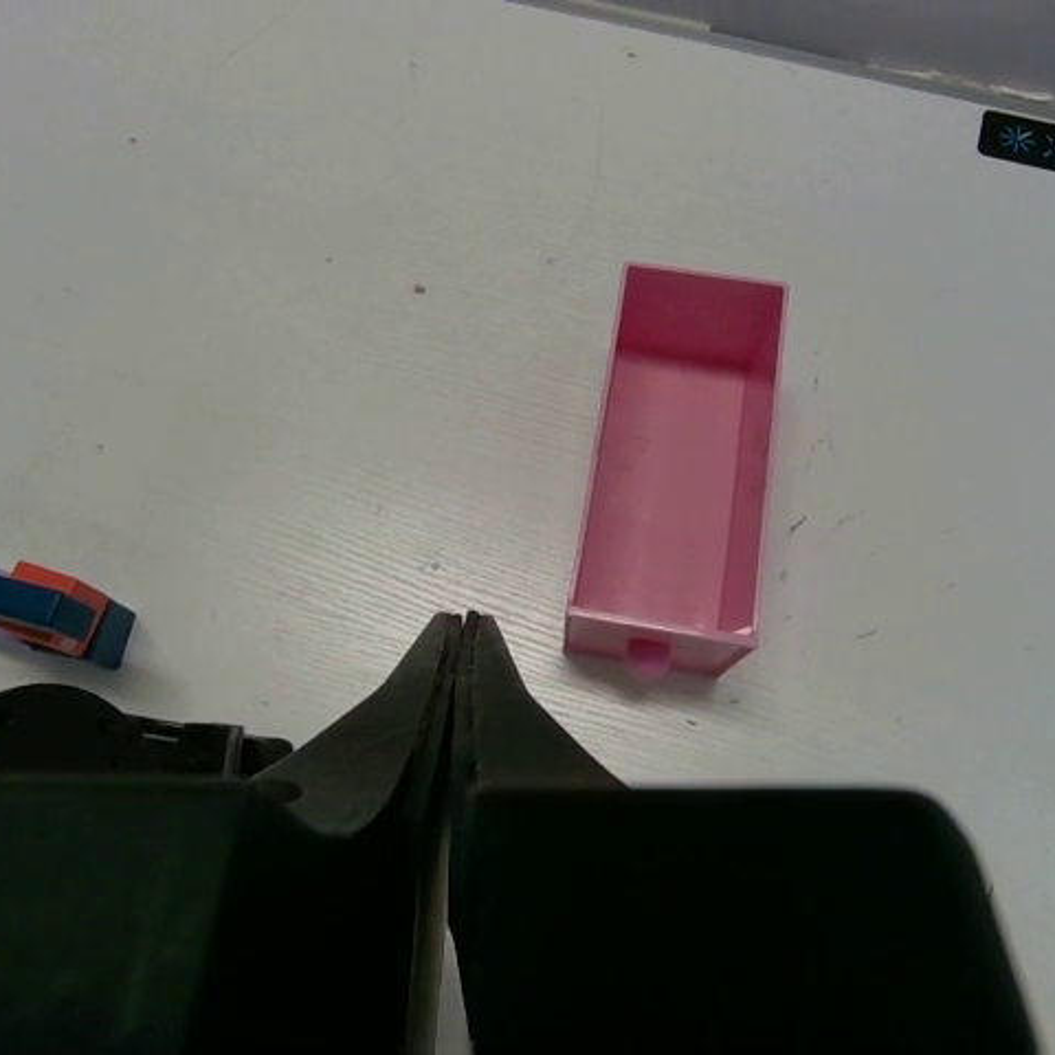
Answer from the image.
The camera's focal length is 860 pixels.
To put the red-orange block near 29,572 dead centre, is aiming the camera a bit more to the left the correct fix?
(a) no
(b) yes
(b) yes

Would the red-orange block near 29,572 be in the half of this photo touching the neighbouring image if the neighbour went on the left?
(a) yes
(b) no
(a) yes

